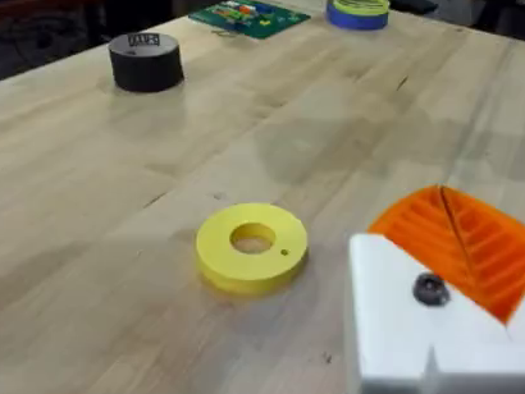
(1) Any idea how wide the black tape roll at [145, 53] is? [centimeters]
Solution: 8.0
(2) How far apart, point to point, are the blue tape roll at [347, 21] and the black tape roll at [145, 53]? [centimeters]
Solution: 39.8
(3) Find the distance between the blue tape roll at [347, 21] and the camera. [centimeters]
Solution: 84.4
